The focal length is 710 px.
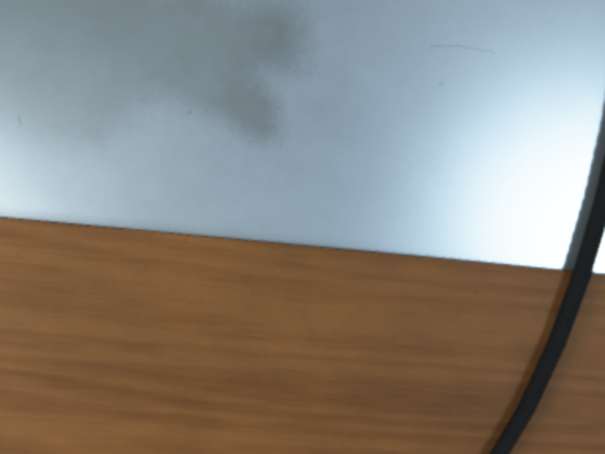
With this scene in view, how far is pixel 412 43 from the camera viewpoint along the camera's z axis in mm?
211

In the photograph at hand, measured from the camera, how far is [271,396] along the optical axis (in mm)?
246

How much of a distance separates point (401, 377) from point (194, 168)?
3.90 inches

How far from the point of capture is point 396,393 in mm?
243

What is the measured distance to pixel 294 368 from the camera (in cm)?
24.2

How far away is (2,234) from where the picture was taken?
23.4 cm

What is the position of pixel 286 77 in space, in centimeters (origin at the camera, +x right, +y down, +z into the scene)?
(-0.5, -4.5, 21.6)

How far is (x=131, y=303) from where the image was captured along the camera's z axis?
0.782ft

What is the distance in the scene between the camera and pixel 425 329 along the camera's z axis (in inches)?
9.27

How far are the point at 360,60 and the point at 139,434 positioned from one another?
0.149 metres

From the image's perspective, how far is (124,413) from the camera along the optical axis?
25.0 cm

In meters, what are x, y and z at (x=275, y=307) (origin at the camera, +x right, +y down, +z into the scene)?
(-0.009, 0.027, 0.236)

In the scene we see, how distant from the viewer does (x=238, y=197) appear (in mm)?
227

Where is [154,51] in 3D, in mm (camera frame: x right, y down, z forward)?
(-44, -52, 216)
